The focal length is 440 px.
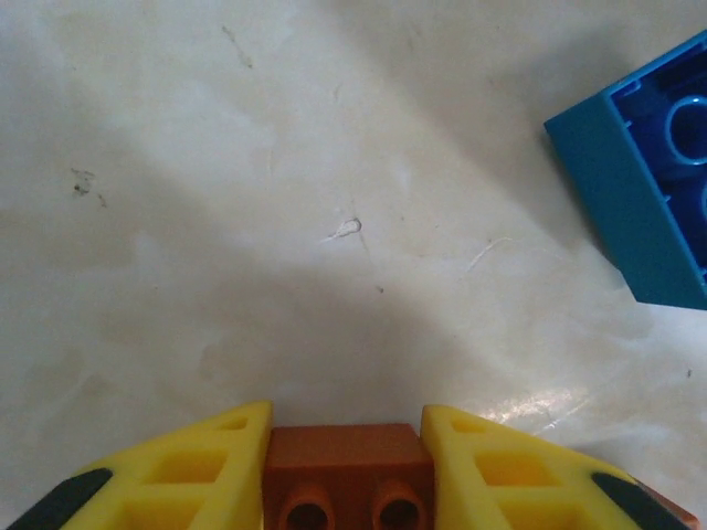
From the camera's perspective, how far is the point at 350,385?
98mm

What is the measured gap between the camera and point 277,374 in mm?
96

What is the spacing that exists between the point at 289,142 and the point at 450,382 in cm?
6.6

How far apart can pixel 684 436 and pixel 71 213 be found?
154mm

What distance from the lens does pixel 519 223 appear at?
10.2cm

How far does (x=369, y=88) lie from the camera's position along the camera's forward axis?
9.7 cm

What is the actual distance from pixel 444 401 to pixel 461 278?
1.13 inches

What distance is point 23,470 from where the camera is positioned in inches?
3.54

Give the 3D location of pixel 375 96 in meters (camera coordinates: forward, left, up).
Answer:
(0.098, -0.006, 0.039)

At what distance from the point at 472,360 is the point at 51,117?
106mm

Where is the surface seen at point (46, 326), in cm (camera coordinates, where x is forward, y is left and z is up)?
(9.0, 6.3, -1.2)

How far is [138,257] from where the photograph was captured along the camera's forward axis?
0.092 meters

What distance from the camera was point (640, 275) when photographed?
0.097 meters

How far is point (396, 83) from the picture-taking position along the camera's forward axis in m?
0.098
